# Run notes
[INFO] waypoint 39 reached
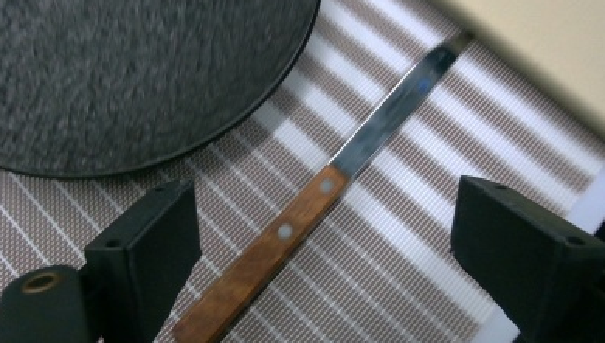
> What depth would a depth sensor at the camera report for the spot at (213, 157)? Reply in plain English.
170 mm, roughly.
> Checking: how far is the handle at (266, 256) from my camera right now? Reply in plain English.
Roughly 149 mm from the viewpoint.
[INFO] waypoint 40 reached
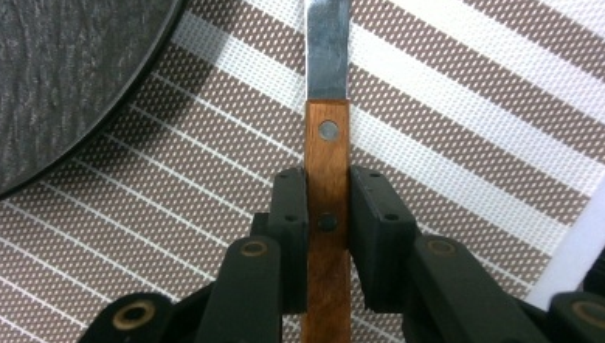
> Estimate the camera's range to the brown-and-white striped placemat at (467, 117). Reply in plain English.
The brown-and-white striped placemat at (467, 117) sits about 113 mm away.
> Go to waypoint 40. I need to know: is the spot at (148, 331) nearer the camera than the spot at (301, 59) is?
Yes
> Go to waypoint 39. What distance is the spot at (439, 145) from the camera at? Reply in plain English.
172 mm or so.
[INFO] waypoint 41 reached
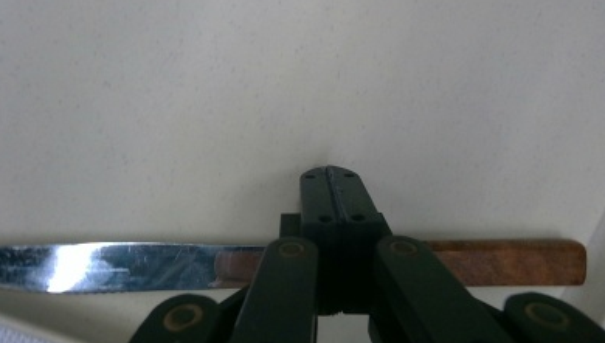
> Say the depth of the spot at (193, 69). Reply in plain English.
Close to 120 mm.
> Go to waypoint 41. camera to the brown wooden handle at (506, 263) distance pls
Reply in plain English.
Somewhere near 119 mm.
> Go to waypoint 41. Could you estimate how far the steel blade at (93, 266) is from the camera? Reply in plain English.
I'd estimate 122 mm.
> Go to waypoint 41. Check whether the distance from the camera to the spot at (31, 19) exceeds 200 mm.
No
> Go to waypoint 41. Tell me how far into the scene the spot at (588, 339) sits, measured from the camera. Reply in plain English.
It's about 52 mm away.
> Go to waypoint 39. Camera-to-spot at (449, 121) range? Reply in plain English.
The depth is 175 mm.
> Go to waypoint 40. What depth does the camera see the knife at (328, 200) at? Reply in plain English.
The camera is 94 mm from the knife at (328, 200).
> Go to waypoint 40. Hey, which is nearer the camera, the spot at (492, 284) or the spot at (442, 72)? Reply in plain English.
The spot at (492, 284) is in front.
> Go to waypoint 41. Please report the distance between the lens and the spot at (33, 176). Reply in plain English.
The camera is 120 mm from the spot at (33, 176).
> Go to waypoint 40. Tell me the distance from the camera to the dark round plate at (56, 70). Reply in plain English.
103 mm, roughly.
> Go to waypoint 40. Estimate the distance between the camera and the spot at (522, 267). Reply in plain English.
It's 117 mm away.
